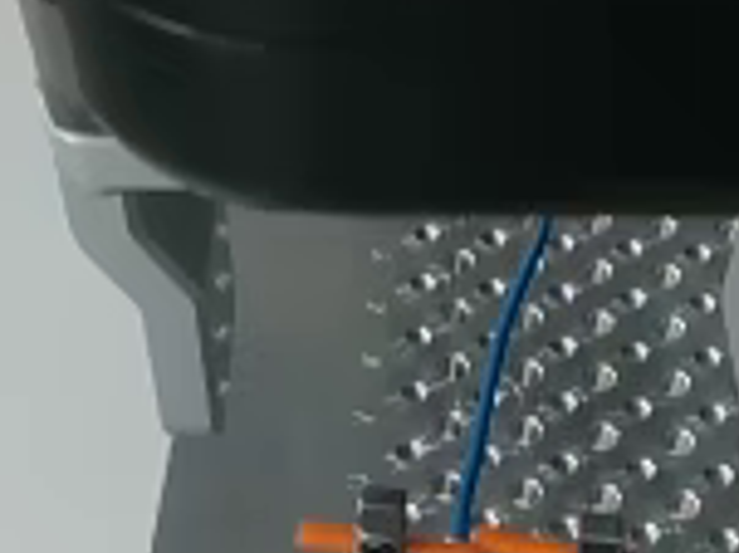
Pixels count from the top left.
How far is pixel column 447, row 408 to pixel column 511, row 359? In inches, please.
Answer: Around 1 inch
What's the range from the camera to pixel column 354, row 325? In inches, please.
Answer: Around 16 inches
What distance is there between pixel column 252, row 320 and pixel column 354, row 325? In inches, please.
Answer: Around 1 inch
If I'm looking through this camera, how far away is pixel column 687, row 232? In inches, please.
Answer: Around 17 inches
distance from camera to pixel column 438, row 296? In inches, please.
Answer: Around 17 inches
